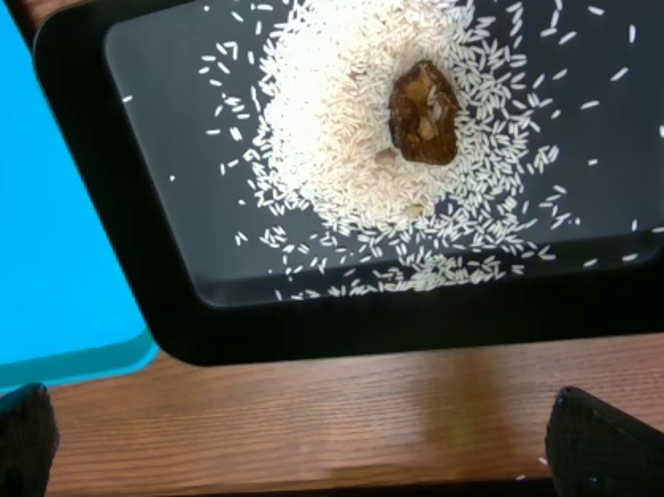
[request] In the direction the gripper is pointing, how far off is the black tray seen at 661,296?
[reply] Around 135 millimetres forward.
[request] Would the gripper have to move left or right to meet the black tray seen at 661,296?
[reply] For the black tray seen at 661,296, it's right.
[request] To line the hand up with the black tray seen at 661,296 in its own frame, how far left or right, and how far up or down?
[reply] Shift 170 millimetres right and 59 millimetres down.
